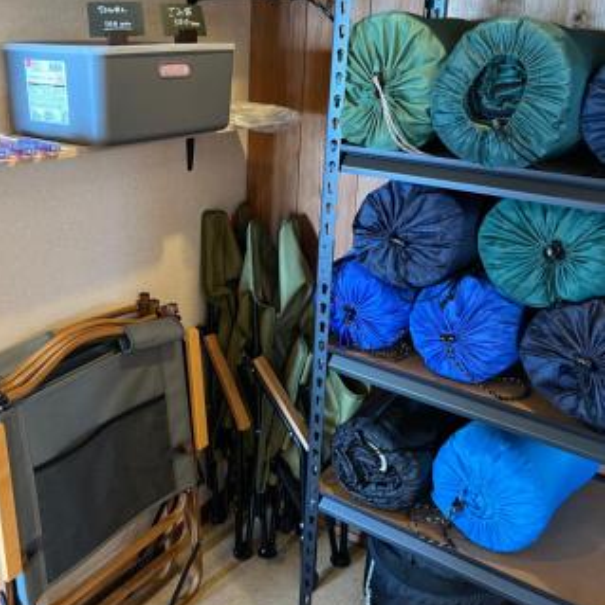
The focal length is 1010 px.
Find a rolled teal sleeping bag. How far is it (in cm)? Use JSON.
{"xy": [503, 484], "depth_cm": 158.0}
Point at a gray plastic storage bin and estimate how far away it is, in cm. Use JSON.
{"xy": [118, 90], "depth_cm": 160.6}
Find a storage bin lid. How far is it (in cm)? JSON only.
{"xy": [120, 48], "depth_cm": 158.7}
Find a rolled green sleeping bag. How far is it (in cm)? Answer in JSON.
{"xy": [395, 78], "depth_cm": 155.7}
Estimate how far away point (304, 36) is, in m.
2.13
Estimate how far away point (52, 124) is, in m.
1.65
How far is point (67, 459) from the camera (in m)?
1.78
